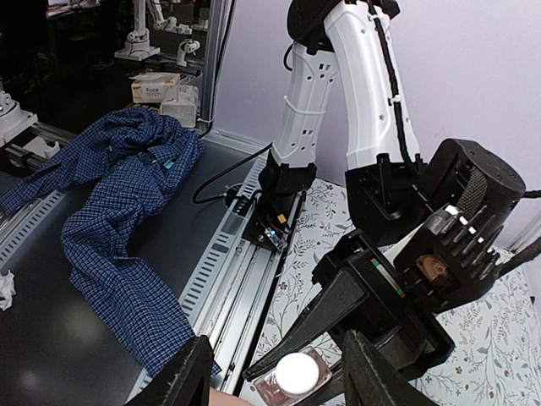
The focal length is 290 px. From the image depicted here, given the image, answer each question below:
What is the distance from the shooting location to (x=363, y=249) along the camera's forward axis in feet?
0.55

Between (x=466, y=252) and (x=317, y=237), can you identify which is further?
(x=317, y=237)

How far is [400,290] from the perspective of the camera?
0.15m

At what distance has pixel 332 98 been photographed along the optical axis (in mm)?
618

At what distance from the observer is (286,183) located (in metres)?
0.48

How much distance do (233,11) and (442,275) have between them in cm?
64.7

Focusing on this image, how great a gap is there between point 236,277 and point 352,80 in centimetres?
34.8

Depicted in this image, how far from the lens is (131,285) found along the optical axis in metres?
0.36

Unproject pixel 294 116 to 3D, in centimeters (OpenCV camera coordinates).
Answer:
(3.3, -12.2, 40.1)

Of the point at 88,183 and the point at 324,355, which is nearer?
the point at 324,355

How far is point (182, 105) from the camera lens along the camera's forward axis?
2.277ft

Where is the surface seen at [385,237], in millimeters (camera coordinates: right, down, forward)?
(98, 31, 236)

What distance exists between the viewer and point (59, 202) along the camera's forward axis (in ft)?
1.59

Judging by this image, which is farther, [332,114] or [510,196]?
[332,114]

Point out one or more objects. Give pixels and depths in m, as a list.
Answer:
- blue checked shirt [109,211]: 0.381 m

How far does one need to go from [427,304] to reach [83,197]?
611mm

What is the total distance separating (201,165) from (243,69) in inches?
9.66

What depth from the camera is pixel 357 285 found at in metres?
0.14
